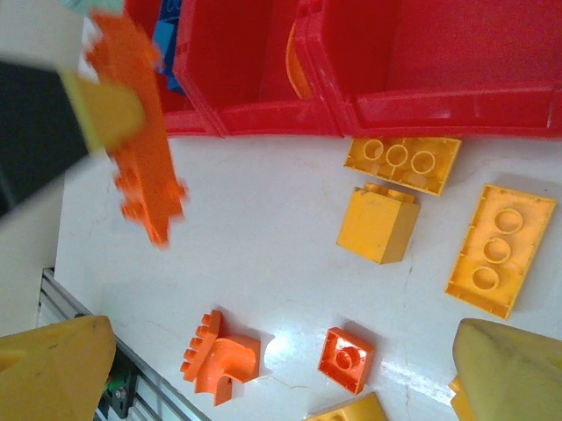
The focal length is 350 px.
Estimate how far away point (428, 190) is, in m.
0.188
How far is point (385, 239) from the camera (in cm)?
19.4
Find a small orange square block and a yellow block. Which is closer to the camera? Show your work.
Small orange square block: at (346, 360), depth ≈ 23.3 cm
Yellow block: at (381, 215), depth ≈ 19.6 cm
Comparison: 19.6 < 23.3
Closer: yellow block
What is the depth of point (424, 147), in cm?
19.7
